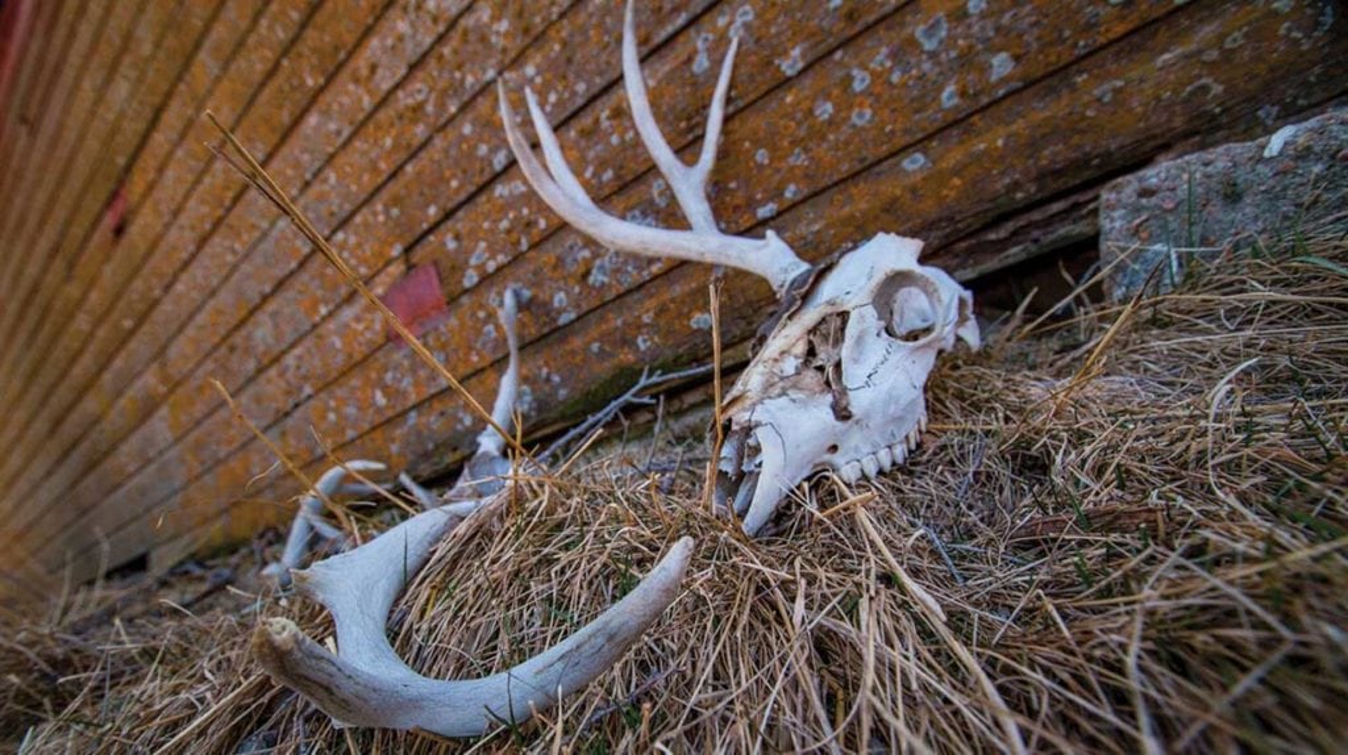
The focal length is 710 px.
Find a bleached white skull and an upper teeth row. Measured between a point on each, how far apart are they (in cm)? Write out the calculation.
Bleached white skull: pixel (841, 376), depth ≈ 43.5 cm
Upper teeth row: pixel (883, 457), depth ≈ 44.0 cm
Offset across the image ≈ 5.6 cm
Depth offset = 44.0 - 43.5 = 0.5 cm
Total distance = sqrt(offset across the image^2 + depth offset^2) = sqrt(5.6^2 + 0.5^2) = 5.6 cm
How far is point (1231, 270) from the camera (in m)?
0.48
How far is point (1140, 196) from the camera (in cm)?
50.8
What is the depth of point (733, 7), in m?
0.63
